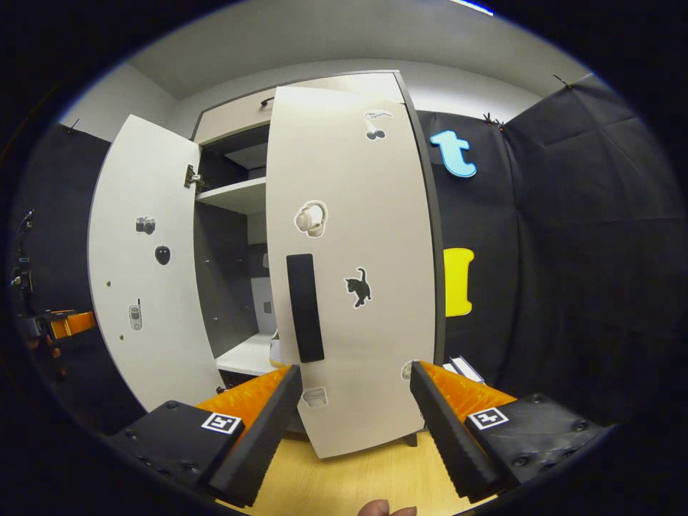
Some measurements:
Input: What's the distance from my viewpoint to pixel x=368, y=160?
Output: 36.4 centimetres
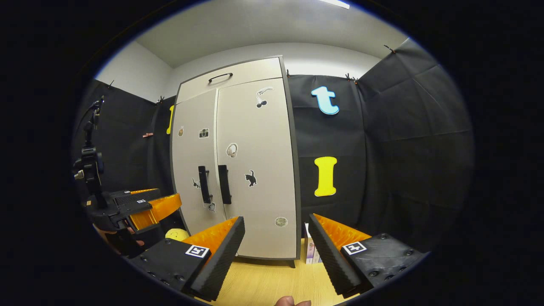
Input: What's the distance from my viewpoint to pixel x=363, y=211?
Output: 87.2 centimetres
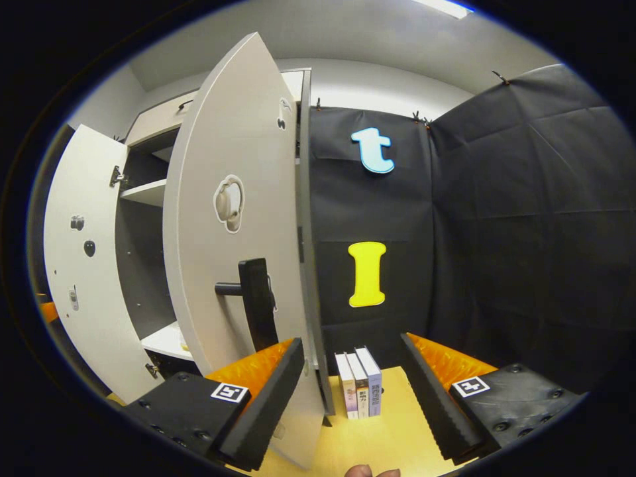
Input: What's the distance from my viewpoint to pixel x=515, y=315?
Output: 45.8 centimetres
